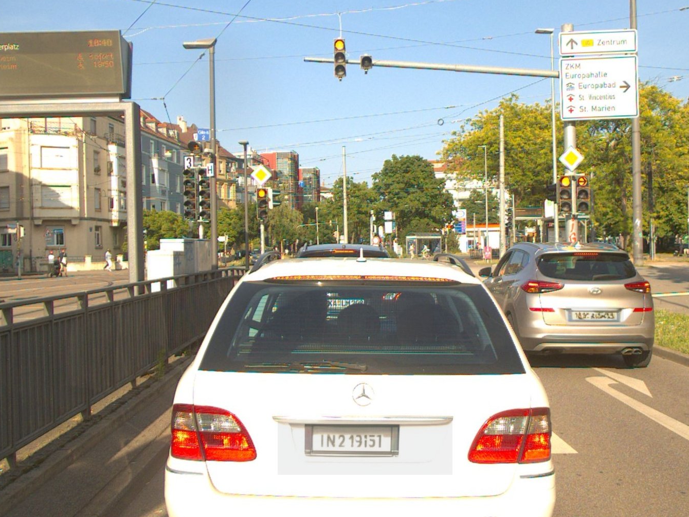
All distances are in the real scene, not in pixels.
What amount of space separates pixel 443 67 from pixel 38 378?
15.2 m

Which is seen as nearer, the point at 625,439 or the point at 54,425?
the point at 54,425

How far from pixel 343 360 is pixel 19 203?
7646cm

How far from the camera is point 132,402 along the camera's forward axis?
7381 millimetres

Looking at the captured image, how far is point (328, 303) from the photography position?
3.49m

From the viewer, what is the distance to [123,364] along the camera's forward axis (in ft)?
24.4

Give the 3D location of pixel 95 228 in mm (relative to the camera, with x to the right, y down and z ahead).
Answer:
(-23237, -2635, 78038)

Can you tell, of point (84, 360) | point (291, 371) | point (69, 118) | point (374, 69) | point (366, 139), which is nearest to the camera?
point (291, 371)

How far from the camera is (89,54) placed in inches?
331

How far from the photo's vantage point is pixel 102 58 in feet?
27.5

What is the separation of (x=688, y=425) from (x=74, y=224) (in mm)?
73082

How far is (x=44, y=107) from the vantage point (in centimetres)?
846

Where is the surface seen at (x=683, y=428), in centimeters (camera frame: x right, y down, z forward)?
(301, 144, 731)

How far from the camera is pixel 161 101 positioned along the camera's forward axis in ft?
78.3

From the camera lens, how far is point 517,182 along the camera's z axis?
234 ft

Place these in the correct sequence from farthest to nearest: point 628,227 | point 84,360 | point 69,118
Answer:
1. point 628,227
2. point 69,118
3. point 84,360

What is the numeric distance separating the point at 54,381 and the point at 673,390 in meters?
6.79

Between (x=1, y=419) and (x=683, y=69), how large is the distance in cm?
2750

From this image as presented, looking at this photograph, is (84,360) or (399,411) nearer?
(399,411)

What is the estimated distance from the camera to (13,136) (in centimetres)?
7417

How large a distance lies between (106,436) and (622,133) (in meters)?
41.4

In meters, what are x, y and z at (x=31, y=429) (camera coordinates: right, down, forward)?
(-1.98, 1.02, 5.29)

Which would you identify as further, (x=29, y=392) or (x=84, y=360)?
(x=84, y=360)
